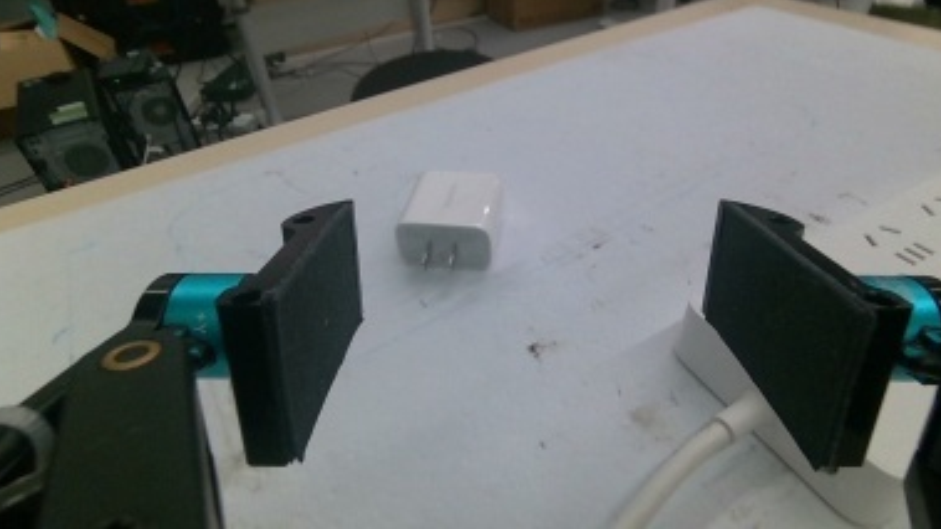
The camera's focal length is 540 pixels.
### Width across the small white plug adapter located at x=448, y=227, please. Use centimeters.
4.7

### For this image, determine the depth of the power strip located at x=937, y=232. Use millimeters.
234

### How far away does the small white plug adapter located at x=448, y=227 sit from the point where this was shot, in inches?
10.0

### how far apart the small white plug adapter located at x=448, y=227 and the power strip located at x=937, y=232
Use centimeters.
21.6

